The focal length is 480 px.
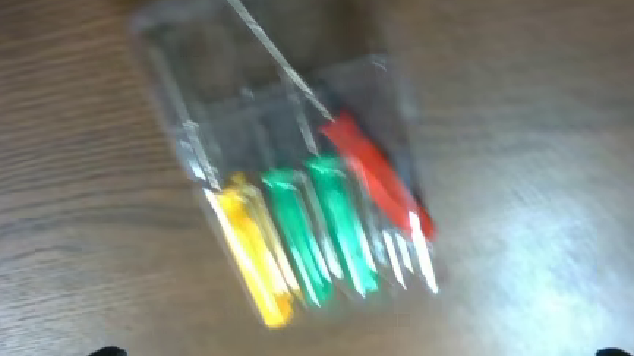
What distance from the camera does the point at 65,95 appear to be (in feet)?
0.538

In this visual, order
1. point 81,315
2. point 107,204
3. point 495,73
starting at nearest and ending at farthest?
point 495,73 → point 107,204 → point 81,315

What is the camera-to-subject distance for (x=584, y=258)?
0.574 ft

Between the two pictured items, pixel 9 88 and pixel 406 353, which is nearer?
pixel 9 88

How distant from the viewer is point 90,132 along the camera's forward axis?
6.64 inches

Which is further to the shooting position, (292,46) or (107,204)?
(107,204)

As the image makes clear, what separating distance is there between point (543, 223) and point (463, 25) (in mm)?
79

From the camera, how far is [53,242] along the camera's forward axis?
18.8cm

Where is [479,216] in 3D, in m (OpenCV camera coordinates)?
(0.060, 0.014, 0.171)

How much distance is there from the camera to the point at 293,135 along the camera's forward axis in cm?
16.0

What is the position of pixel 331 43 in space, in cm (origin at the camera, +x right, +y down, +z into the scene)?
(0.5, -4.2, 15.1)

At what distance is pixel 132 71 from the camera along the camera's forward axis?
159mm

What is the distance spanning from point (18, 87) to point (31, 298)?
8.7cm

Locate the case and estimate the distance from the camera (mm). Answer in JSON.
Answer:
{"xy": [286, 157], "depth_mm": 161}

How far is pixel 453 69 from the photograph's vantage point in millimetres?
151

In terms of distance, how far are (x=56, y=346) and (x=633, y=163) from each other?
0.792ft

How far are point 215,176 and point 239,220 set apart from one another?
1.8 cm

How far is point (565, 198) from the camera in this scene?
0.543ft
